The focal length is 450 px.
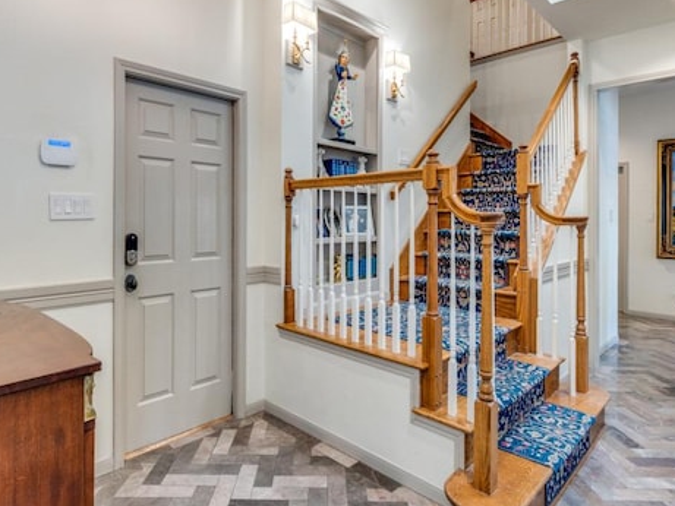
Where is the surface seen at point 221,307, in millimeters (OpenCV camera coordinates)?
(-730, 344, 2804)

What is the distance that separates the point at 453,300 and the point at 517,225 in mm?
1770

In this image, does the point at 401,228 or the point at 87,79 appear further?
the point at 401,228

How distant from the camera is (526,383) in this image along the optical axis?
2.39 metres

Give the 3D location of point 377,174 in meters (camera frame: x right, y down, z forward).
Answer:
(0.20, -0.40, 2.29)

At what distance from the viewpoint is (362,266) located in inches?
139

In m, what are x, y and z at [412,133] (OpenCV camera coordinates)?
(0.65, -1.05, 3.99)

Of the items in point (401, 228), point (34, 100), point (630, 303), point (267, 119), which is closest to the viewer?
point (34, 100)

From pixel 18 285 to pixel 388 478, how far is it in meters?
1.93

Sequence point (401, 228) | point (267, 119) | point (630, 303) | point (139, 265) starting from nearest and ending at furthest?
point (139, 265)
point (267, 119)
point (401, 228)
point (630, 303)

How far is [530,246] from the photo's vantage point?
3.04m

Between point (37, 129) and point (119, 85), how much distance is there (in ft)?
1.47

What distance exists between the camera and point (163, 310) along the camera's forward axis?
2.52 m

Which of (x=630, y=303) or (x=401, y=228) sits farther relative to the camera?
(x=630, y=303)

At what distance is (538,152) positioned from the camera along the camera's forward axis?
11.2 feet

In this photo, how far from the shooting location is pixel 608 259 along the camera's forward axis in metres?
4.38

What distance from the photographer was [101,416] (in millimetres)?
2227

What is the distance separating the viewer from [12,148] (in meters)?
1.89

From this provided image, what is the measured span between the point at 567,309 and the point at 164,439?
9.69ft

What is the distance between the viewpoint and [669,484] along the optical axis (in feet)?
7.31

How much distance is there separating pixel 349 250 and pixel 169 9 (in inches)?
76.0

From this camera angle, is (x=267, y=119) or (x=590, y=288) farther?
(x=590, y=288)

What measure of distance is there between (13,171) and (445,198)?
73.4 inches
